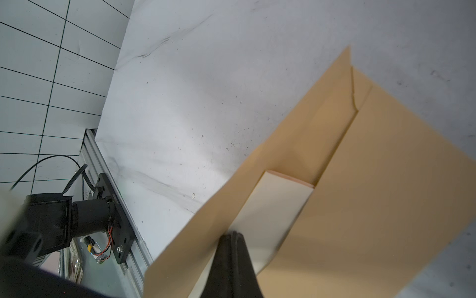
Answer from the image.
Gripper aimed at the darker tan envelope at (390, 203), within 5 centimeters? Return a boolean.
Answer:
False
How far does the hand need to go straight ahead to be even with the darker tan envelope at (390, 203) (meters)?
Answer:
Roughly 0.029 meters.
